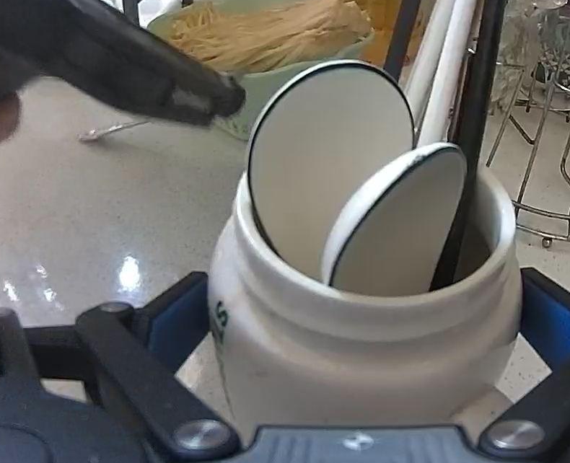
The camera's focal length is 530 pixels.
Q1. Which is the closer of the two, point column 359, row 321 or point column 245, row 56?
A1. Point column 359, row 321

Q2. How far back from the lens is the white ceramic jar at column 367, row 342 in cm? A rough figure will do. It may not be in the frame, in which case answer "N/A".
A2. 9 centimetres

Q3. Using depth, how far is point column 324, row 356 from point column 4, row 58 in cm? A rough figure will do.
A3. 12 centimetres

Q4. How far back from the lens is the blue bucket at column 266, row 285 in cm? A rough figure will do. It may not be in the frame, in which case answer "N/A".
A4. N/A

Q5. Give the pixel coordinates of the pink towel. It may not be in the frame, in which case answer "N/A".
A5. N/A

